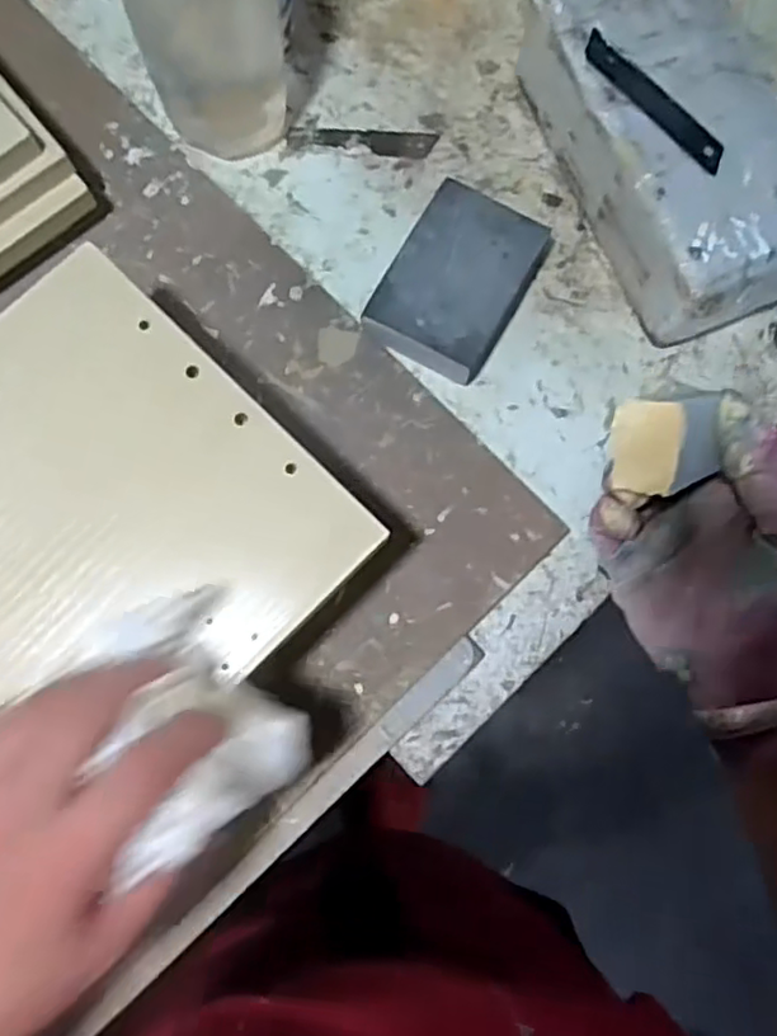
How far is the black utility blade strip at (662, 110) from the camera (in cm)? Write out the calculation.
Edges: (588, 41), (719, 164)
Physical span: about 9.5 cm
Span in pixels = sqrt((719 - 588)^2 + (164 - 41)^2) = 180 px
Focal length: about 770 px
Distance = focal length * physical span / span in pixels = 770 * 9.5 / 180 = 40.6 cm
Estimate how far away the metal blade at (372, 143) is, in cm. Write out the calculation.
Edges: (287, 139), (434, 146)
Physical span: about 9.2 cm
Span in pixels = sqrt((434 - 287)^2 + (146 - 139)^2) = 147 px
Distance = focal length * physical span / span in pixels = 770 * 9.2 / 147 = 48.2 cm
